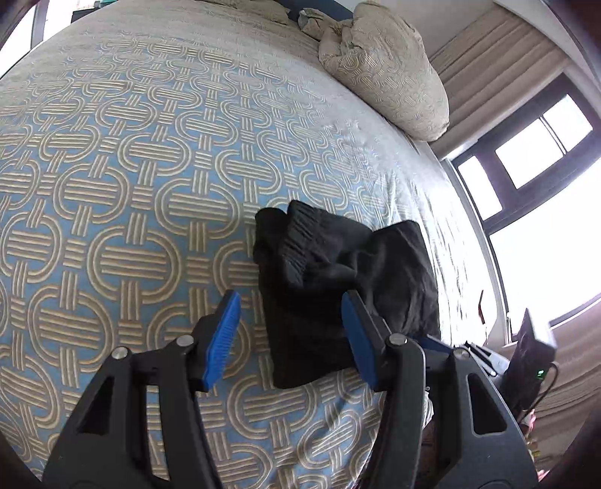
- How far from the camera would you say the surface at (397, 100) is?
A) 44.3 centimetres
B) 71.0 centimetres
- B)
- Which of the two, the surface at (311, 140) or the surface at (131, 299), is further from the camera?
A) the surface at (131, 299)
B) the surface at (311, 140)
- B)
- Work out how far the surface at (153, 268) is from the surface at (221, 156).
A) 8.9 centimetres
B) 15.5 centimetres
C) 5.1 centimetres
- B)
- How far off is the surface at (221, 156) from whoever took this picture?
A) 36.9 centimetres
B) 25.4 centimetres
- B)
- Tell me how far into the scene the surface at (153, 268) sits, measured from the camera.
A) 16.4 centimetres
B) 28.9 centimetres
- A)
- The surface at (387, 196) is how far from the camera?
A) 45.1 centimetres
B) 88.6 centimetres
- A)
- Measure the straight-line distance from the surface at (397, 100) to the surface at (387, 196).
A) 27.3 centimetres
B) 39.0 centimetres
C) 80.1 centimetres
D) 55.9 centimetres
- D)
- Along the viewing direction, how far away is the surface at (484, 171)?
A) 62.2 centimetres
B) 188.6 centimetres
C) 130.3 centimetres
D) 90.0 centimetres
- C)
